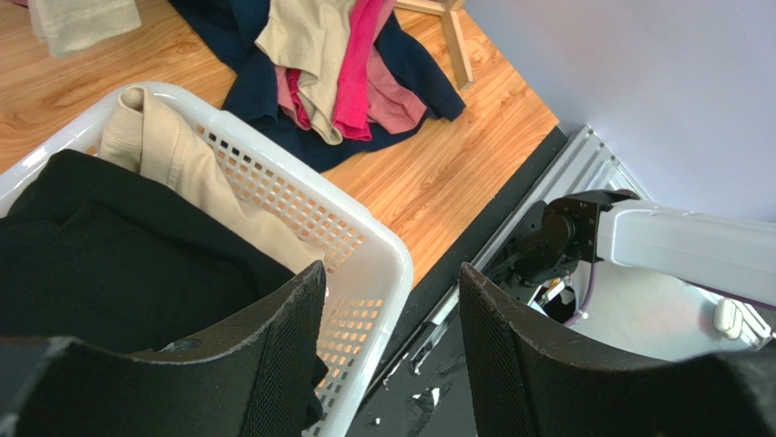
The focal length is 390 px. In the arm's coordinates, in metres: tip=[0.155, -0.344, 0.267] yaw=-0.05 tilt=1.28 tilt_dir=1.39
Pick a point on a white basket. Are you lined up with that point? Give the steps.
White basket: pixel (273, 181)
Where the gripper would land if lowered straight down: (281, 332)
Offset right in the picture ≈ -0.033 m
Offset up in the picture ≈ 0.112 m
Picture right, in the arm's axes = (cos(yaw), sin(yaw)) = (cos(-0.05), sin(-0.05)) = (0.999, -0.050)
Picture up, in the arm's axes = (-sin(yaw), cos(yaw)) = (0.050, 0.999)
Move = offset right × picture right + offset up × picture up = -0.033 × (0.999, -0.050) + 0.112 × (0.050, 0.999) = (-0.027, 0.114) m
Goal = tip + move = (0.155, -0.344) + (-0.027, 0.114) = (0.128, -0.230) m
Distance to move = √((-0.027)² + 0.114²) = 0.117 m
Lined up (within 0.02 m)? 0.117 ≥ 0.02, so no
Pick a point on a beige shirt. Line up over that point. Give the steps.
Beige shirt: pixel (152, 145)
Where the gripper would land if lowered straight down: (281, 332)
Offset right in the picture ≈ -0.120 m
Offset up in the picture ≈ 0.114 m
Picture right, in the arm's axes = (cos(yaw), sin(yaw)) = (cos(-0.05), sin(-0.05)) = (0.999, -0.050)
Picture up, in the arm's axes = (-sin(yaw), cos(yaw)) = (0.050, 0.999)
Move = offset right × picture right + offset up × picture up = -0.120 × (0.999, -0.050) + 0.114 × (0.050, 0.999) = (-0.114, 0.120) m
Goal = tip + move = (0.155, -0.344) + (-0.114, 0.120) = (0.041, -0.224) m
Distance to move = √((-0.114)² + 0.120²) = 0.166 m
Lined up before the move (within 0.02 m)? 0.166 ≥ 0.02, so no
